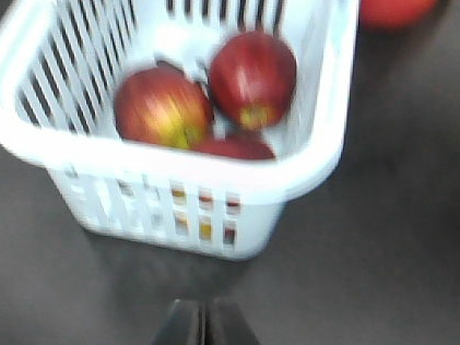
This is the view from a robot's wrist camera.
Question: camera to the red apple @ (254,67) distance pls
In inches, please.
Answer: 15.8

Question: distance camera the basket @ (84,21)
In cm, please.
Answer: 39.1

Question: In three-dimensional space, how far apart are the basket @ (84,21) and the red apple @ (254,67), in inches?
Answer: 5.0

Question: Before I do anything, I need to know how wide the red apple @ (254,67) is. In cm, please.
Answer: 6.6

